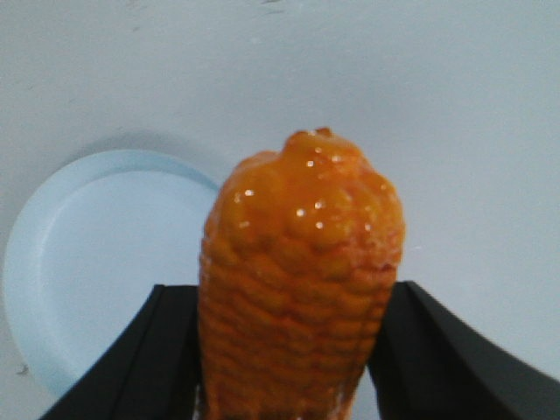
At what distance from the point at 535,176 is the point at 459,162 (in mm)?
42

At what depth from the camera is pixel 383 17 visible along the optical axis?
259 mm

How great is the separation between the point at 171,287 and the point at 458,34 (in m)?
0.230

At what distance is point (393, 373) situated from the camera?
3.54 inches

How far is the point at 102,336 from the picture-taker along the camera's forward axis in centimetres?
29.5

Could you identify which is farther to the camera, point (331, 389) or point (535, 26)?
point (535, 26)

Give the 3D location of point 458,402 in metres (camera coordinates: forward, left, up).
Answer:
(0.079, -0.033, -0.036)

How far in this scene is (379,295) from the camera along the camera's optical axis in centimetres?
9.1

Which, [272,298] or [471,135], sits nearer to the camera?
[272,298]

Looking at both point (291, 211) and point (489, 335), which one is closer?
point (291, 211)

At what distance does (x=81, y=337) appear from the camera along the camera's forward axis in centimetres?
29.8

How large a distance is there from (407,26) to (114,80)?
18.9 centimetres

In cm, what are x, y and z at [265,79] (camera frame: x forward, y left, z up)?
(27.2, 0.7, 7.6)

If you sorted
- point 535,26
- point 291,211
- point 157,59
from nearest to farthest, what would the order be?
point 291,211, point 535,26, point 157,59

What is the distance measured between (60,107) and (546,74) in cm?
30.3

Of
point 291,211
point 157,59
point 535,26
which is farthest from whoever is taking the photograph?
point 157,59

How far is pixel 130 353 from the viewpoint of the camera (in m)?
0.085

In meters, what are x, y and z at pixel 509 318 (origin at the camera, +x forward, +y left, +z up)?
(0.255, -0.136, -0.070)

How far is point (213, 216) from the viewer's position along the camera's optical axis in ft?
0.292

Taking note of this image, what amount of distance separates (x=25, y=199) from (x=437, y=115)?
0.279 metres

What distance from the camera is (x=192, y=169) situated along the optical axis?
0.923 ft

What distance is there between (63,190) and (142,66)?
3.92 inches

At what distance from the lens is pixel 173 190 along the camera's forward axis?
28.4cm
